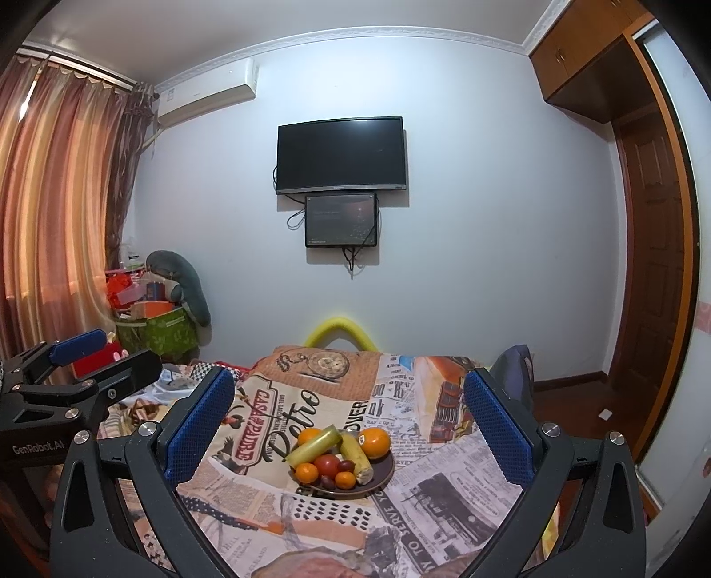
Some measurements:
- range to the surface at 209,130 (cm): 150
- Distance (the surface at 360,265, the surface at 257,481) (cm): 128
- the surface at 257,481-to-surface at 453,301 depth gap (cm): 112
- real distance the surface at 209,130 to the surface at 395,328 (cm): 185
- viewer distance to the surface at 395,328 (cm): 158
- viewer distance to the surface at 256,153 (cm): 149
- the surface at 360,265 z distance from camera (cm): 154
